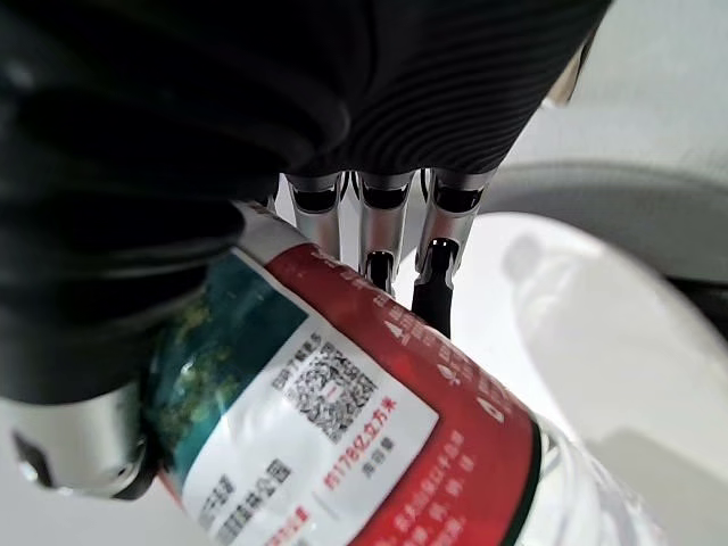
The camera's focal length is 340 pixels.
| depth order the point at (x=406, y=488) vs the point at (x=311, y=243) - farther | point at (x=311, y=243) |
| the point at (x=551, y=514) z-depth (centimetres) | 6 |
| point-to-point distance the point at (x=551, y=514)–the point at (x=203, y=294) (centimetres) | 8 |
